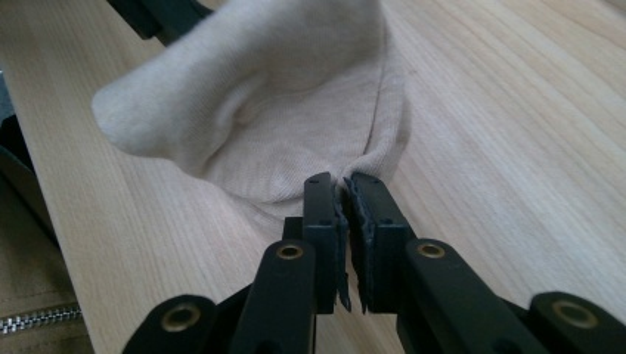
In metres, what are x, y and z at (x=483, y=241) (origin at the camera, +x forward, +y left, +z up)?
(0.109, -0.058, -0.022)

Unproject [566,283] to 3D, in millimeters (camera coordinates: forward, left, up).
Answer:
(102, -81, -34)

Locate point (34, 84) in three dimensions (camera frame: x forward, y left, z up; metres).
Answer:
(0.157, 0.137, 0.045)

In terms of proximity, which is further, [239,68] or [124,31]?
[124,31]

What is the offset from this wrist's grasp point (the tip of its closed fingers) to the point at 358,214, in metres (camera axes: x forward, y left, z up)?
(-0.036, -0.002, -0.002)

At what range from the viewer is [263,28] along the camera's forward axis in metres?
0.08

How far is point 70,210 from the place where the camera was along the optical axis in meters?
0.13

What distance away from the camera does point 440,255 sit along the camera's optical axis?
6.0 cm

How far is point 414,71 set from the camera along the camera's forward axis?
0.428 feet

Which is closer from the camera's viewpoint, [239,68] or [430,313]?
[430,313]

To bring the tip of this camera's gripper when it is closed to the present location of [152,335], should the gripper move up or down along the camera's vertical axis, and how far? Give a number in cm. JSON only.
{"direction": "down", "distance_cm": 1.7}

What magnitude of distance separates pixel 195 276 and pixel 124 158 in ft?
0.20

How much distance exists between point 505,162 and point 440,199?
0.090 ft

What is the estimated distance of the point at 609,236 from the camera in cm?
10.4

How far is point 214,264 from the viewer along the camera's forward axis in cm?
11.9

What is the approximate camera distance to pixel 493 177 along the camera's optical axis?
0.375ft

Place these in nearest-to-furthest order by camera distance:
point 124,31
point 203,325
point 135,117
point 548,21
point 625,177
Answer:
point 203,325 < point 135,117 < point 625,177 < point 548,21 < point 124,31

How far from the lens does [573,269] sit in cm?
10.3

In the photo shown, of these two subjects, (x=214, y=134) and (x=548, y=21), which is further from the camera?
(x=548, y=21)

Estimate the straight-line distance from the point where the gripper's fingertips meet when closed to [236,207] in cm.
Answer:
4.0

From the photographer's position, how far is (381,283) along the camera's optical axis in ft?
0.22

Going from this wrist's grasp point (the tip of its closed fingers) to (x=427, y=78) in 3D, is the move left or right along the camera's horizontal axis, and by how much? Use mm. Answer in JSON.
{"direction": "right", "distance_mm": 37}

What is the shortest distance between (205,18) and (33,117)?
127 mm

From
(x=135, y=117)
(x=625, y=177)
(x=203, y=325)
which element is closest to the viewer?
(x=203, y=325)

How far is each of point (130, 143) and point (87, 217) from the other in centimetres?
7.0

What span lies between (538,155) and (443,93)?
0.133 ft

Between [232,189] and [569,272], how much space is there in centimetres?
11.2
